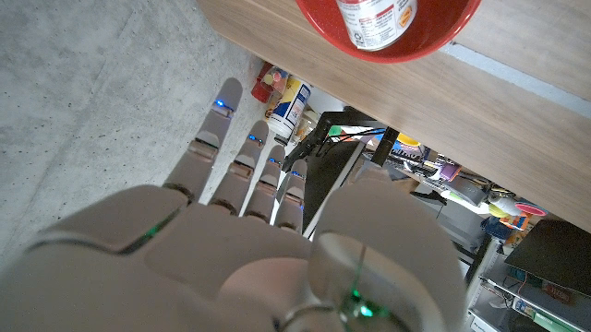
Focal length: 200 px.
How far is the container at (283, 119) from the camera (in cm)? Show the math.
Real span ~ 9.6 cm
Edges: (279, 102), (301, 112)
Apparent span = sqrt((301 - 279)**2 + (112 - 102)**2) = 24 px
Distance from the camera = focal length * real span / apparent span = 200 * 9.6 / 24 = 80.0 cm
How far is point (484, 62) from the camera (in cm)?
23.2
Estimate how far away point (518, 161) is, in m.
0.356
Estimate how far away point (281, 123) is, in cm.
80.4
